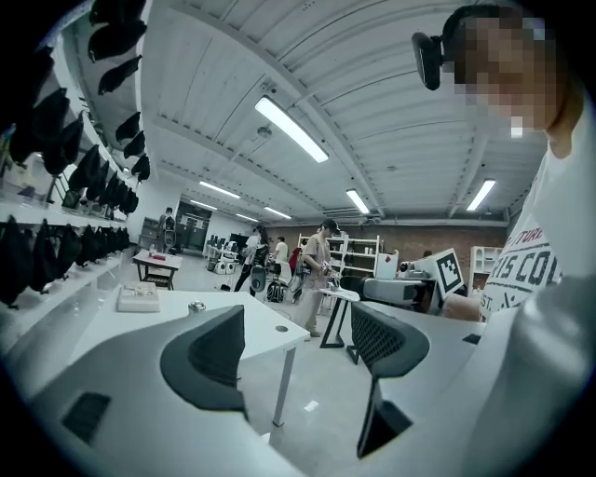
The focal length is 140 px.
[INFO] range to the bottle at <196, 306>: 31.6 centimeters
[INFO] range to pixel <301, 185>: 354.8 centimeters
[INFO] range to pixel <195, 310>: 30.8 centimeters
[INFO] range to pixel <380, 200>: 340.5 centimeters
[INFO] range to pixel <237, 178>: 356.0 centimeters
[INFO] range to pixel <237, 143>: 222.7 centimeters
